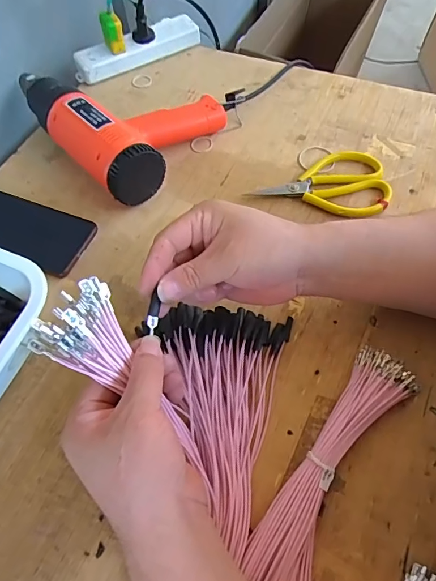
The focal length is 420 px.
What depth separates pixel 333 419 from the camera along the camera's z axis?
13.47 inches

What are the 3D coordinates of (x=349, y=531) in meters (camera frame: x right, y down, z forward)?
(0.101, 0.185, 0.323)

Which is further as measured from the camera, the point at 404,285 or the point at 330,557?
the point at 404,285

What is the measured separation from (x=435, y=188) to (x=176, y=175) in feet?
1.019

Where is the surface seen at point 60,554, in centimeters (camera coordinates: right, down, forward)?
(-12.1, 20.3, 32.3)

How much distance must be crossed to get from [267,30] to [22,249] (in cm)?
145.5

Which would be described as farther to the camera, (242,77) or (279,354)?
(242,77)

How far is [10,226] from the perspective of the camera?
47.3cm

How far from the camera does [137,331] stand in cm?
41.6

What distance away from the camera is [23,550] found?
1.065 ft

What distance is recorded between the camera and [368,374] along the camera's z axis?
36.1 cm

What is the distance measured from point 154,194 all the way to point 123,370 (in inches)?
10.21

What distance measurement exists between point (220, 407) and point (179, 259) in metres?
0.131

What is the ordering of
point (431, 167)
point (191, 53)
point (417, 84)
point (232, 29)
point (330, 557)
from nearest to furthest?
point (330, 557)
point (431, 167)
point (191, 53)
point (232, 29)
point (417, 84)

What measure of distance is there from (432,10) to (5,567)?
2.370m

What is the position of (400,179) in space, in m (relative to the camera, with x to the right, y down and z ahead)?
(0.220, -0.133, 0.504)

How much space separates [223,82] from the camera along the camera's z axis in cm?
61.3

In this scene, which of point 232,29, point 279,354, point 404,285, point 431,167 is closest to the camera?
point 404,285

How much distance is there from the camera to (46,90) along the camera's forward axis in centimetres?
51.1

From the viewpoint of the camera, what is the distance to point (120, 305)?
437 millimetres

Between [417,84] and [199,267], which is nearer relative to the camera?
[199,267]

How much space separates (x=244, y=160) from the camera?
53.2 cm

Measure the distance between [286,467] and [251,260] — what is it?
177mm
